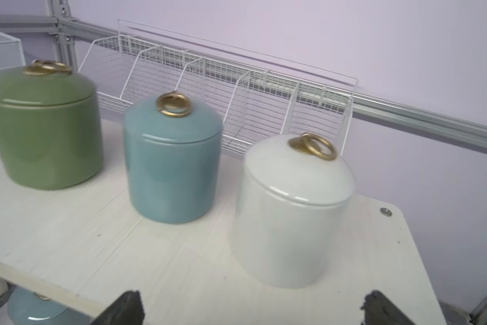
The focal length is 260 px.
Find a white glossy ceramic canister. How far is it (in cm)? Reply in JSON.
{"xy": [297, 189], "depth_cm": 14.8}
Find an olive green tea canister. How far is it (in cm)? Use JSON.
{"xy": [40, 102], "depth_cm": 18.6}
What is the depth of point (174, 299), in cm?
16.8
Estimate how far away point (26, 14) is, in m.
0.60
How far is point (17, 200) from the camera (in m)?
0.21
